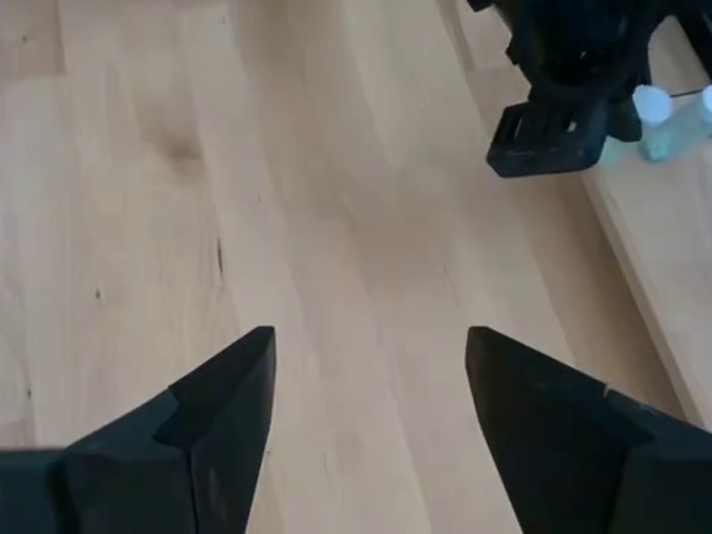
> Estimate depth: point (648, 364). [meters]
0.371 meters.
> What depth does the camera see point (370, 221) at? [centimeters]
The depth is 37.5 centimeters.
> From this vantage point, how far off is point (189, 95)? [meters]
That's 0.385 meters.
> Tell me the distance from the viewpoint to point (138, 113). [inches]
Its depth is about 14.8 inches.
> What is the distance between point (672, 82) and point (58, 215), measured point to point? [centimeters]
Just about 53.7 centimeters.
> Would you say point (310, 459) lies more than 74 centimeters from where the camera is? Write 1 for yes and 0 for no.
0
